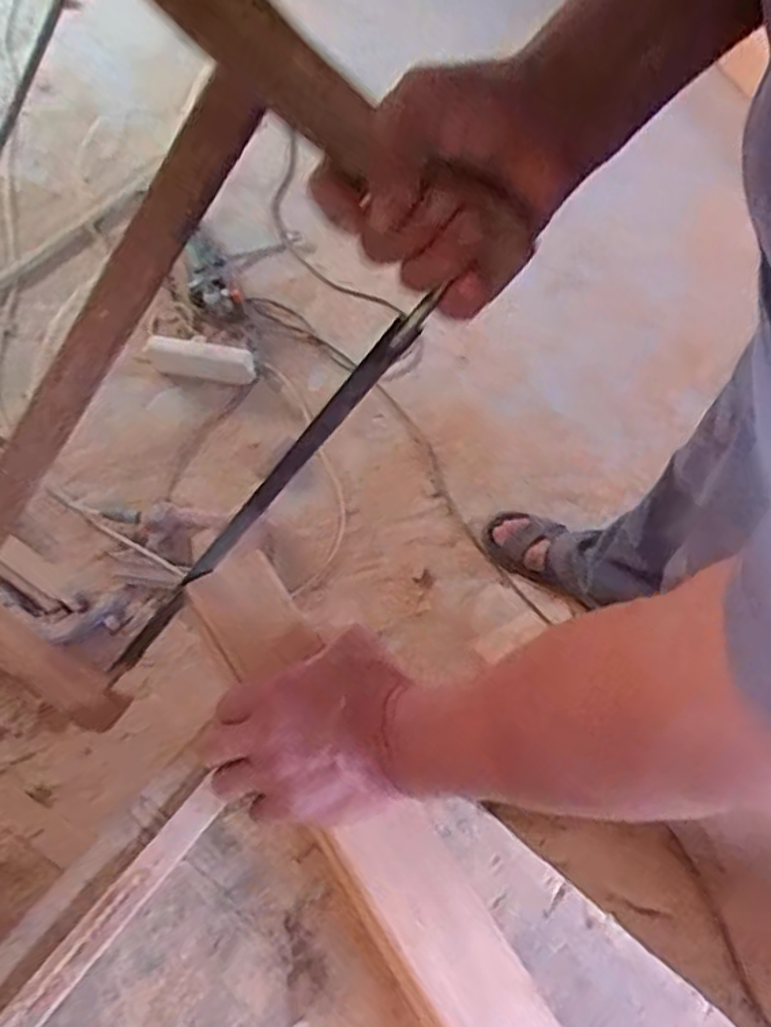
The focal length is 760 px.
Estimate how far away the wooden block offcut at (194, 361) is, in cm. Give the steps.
Edges: (144, 351), (256, 368)
True size ~ 20.1 cm
Size in pixels = sqrt((256 - 144)**2 + (368 - 351)**2) = 113 px
Depth = focal length * true size / size in pixels = 760 * 20.1 / 113 = 135.2 cm
